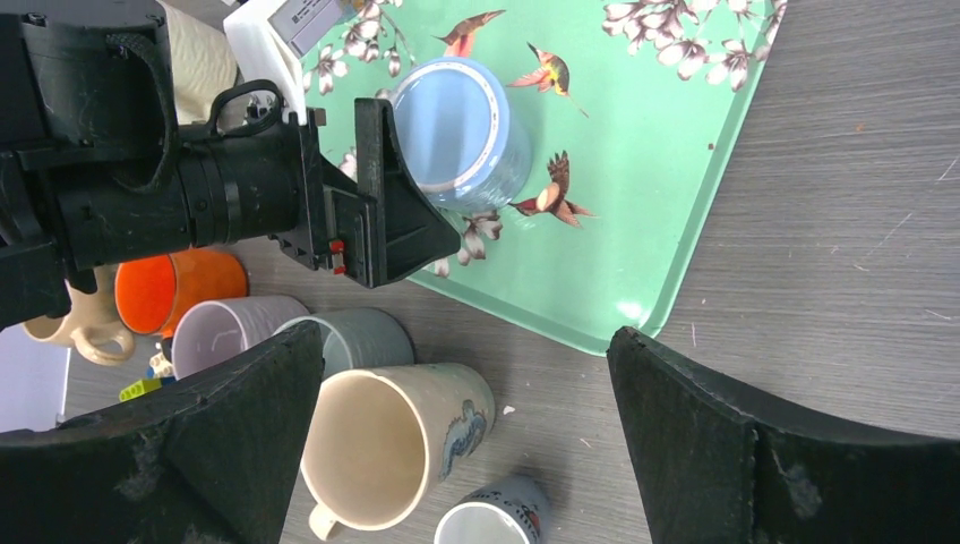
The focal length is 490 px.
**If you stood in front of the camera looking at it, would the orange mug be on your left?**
no

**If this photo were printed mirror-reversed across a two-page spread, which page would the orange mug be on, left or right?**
right

